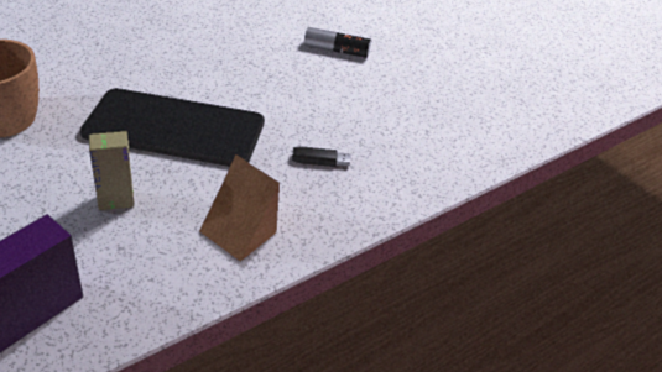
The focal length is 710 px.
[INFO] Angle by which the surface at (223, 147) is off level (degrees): 0
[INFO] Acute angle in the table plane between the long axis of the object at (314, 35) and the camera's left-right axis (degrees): 14
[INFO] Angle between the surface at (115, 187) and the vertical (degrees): 0
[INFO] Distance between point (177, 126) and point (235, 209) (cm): 13.5
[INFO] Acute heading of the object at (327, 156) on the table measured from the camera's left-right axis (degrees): 3
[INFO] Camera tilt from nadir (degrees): 48
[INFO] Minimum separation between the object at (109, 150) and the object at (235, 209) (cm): 5.9
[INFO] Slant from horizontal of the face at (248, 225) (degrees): 53
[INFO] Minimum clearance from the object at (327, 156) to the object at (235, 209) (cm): 7.2
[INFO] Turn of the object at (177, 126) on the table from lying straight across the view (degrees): 9
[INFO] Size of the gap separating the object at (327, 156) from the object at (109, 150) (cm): 13.9
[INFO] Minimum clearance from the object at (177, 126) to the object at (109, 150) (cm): 5.0
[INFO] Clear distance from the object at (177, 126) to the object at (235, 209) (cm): 4.4
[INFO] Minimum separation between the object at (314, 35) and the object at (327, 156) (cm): 16.3
